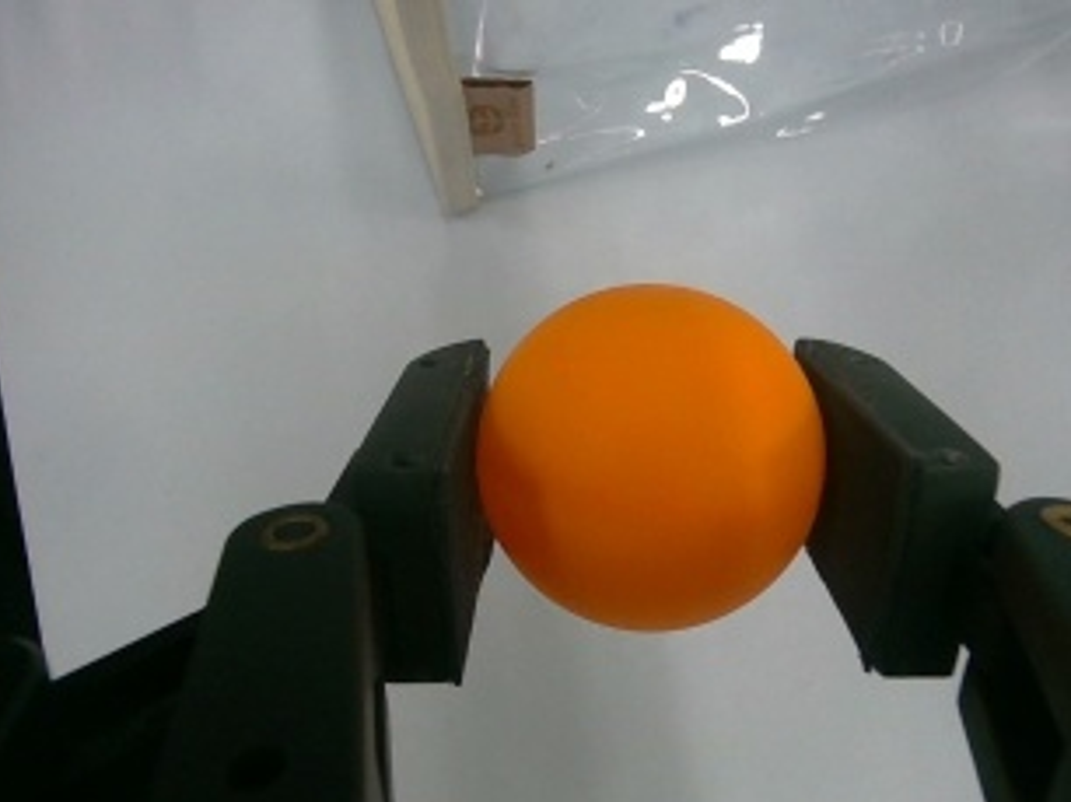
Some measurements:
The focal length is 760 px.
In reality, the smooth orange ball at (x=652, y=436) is four centimetres wide.
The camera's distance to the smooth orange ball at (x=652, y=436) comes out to nine centimetres.
